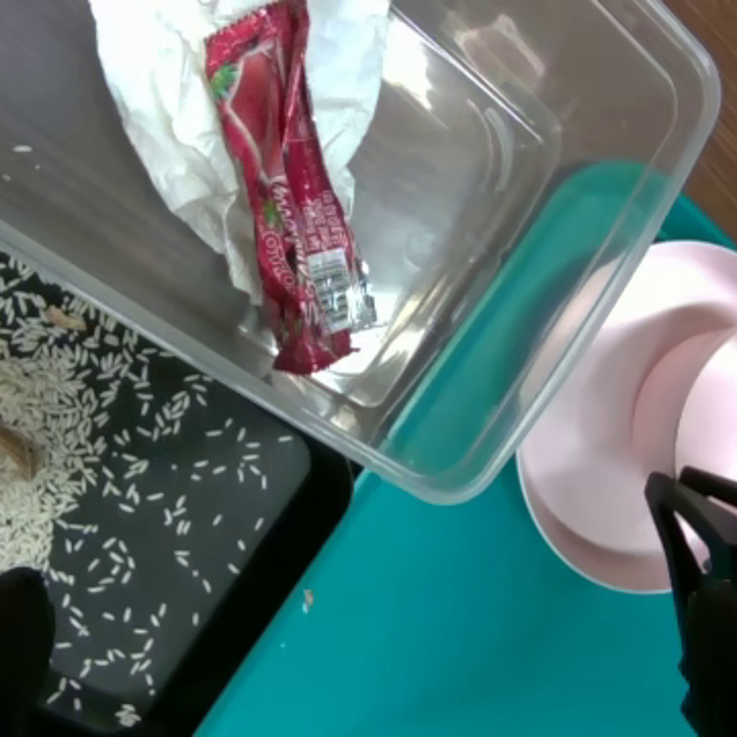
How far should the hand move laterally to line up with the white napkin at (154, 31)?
left by 7.9 centimetres
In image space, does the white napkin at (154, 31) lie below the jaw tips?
no
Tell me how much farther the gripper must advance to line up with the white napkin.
approx. 19.6 centimetres
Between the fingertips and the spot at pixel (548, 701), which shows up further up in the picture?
the fingertips
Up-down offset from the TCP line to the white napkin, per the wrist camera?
up by 7.7 centimetres
